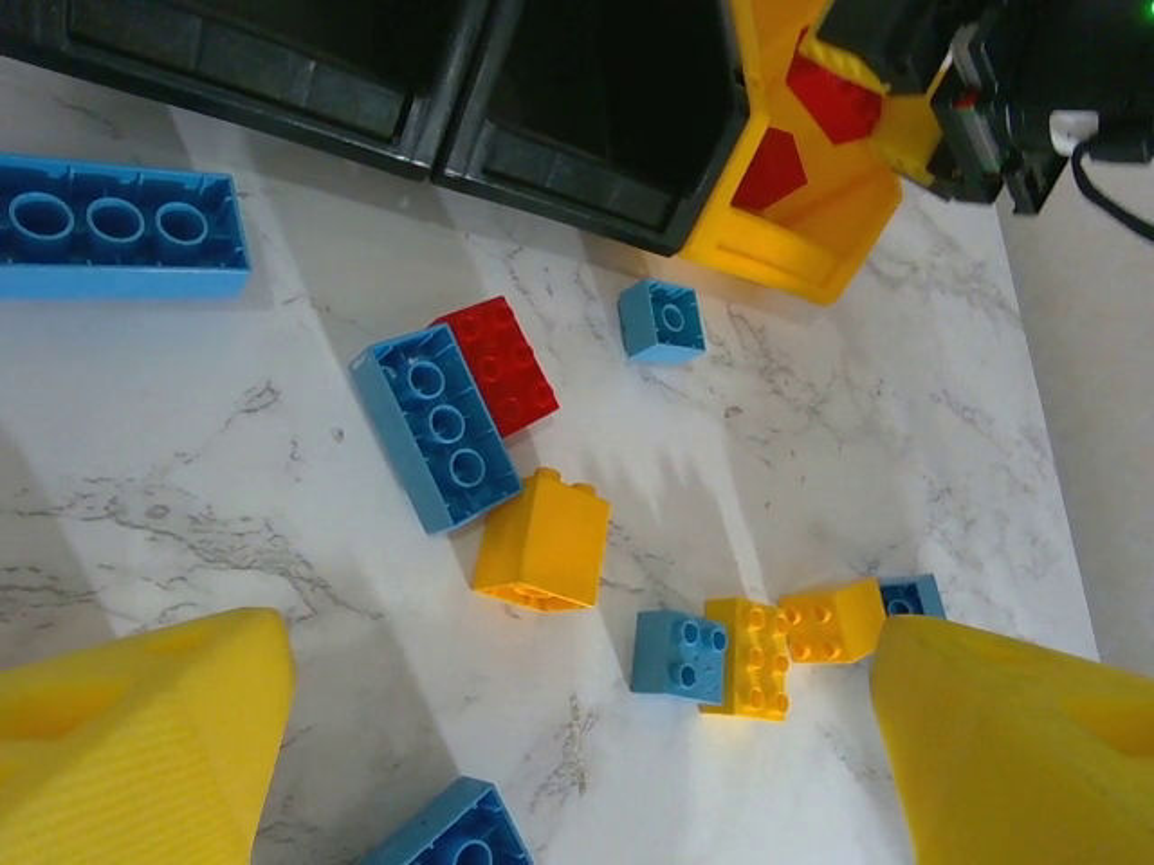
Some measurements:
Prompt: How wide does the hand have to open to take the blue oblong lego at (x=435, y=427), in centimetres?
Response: It measures about 3.6 cm.

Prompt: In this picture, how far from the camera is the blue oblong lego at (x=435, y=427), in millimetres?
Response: Roughly 240 mm from the viewpoint.

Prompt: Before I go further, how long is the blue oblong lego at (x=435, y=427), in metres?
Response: Probably 0.065 m.

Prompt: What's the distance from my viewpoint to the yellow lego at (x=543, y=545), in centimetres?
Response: Close to 23.2 cm.

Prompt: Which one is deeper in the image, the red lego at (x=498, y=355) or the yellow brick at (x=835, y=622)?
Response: Looks like the yellow brick.

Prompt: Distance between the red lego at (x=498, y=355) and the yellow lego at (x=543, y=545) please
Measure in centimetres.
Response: 7.0 cm

